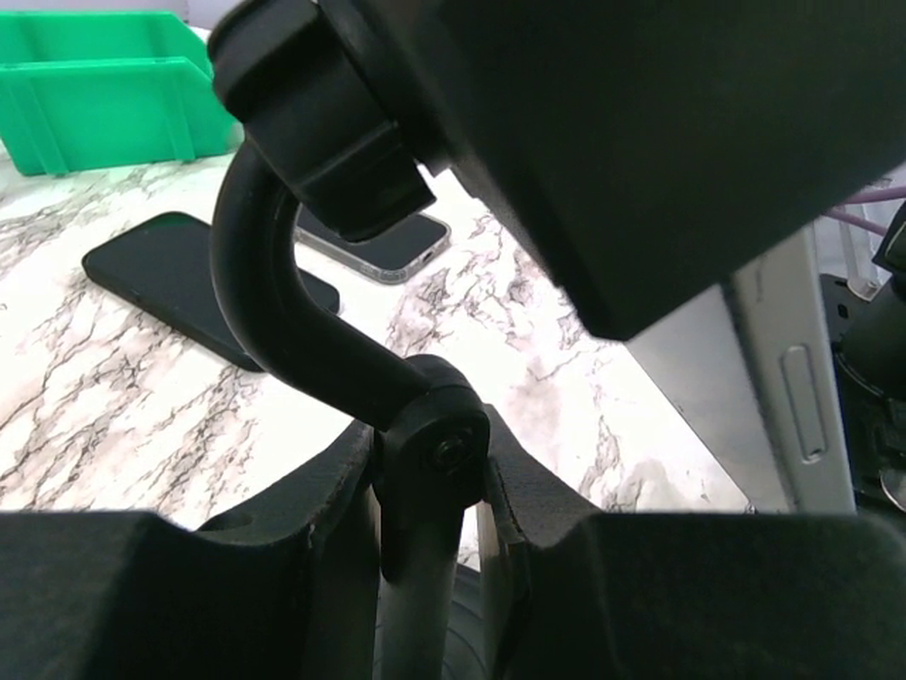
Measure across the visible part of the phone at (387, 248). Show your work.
Physical size ≈ 9.3 cm
Edges: (305, 244), (440, 251)
Apparent size = sqrt((440 - 305)^2 + (251 - 244)^2) = 135 px
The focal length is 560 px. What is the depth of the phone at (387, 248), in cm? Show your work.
Depth = focal length * physical size / apparent size = 560 * 9.3 / 135 = 38.6 cm
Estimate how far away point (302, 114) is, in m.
0.065
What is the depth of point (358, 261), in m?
0.362
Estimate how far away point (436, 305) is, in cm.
35.2
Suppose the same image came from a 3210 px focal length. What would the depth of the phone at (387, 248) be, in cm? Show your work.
Depth = focal length * physical size / apparent size = 3210 * 9.3 / 135 = 221.1 cm
